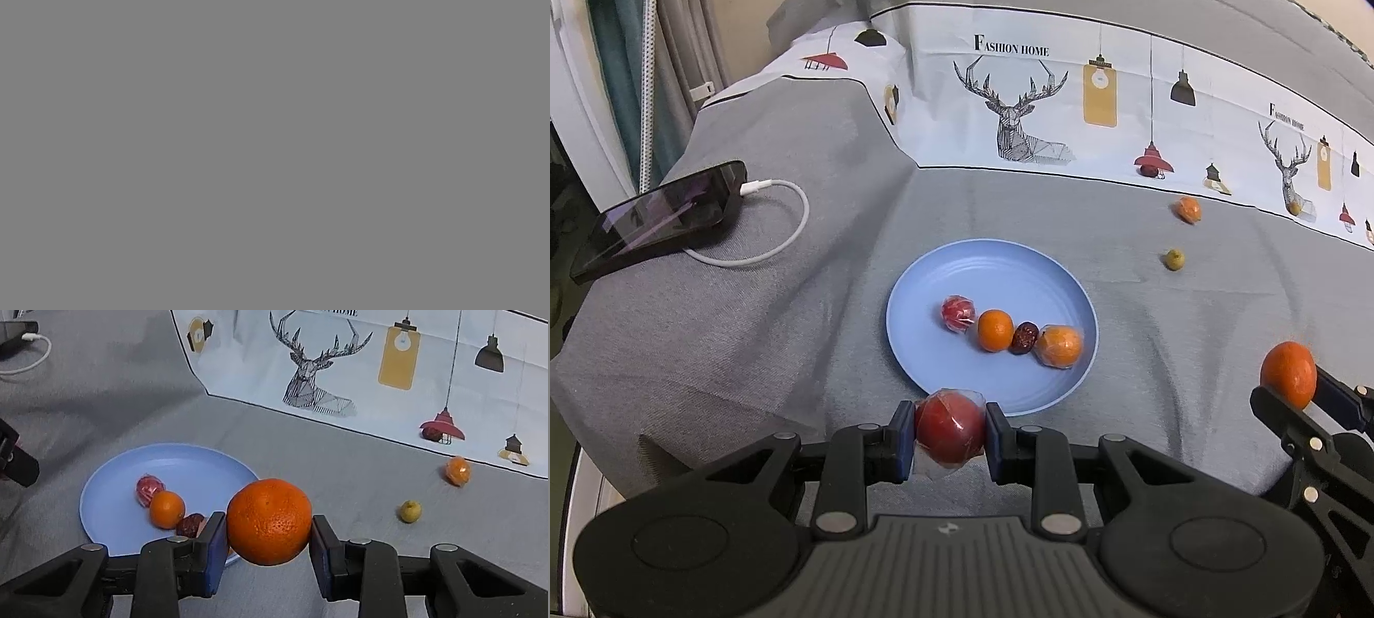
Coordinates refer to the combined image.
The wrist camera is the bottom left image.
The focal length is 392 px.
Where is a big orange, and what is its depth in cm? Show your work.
Position in the image: (269, 520)
Opposite edges: (226, 522), (311, 522)
Apparent size = 311 − 226 = 85 px
Physical size ≈ 2.9 cm
Depth = focal length × physical size / apparent size = 392 × 2.9 / 85 = 13.4 cm
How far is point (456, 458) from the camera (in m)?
0.511
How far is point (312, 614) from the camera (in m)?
0.314
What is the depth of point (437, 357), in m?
0.647
